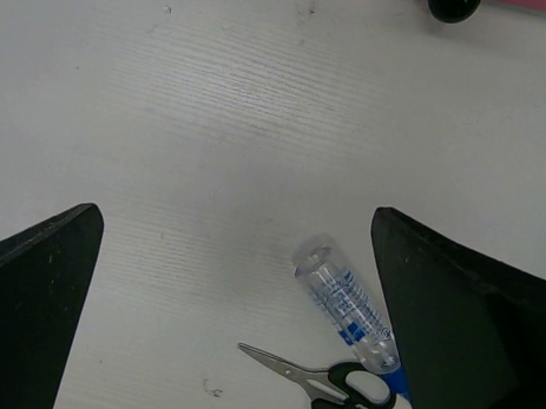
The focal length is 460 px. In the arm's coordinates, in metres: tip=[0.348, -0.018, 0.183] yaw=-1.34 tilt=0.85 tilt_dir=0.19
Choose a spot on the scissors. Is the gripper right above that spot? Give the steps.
Scissors: at (322, 384)
Going straight down, the gripper lands at: (236, 179)
Offset right in the picture ≈ 0.061 m
Offset up in the picture ≈ -0.146 m
Picture right, in the arm's axes = (cos(yaw), sin(yaw)) = (cos(-1.34), sin(-1.34)) = (0.229, -0.973)
Picture up, in the arm's axes = (-sin(yaw), cos(yaw)) = (0.973, 0.229)
Move = offset right × picture right + offset up × picture up = 0.061 × (0.229, -0.973) + (-0.146) × (0.973, 0.229) = (-0.128, -0.093) m
Target = tip + move = (0.348, -0.018) + (-0.128, -0.093) = (0.220, -0.111) m
Length of the move = √((-0.128)² + (-0.093)²) = 0.158 m
Lined up (within 0.02 m)? 0.158 ≥ 0.02, so no
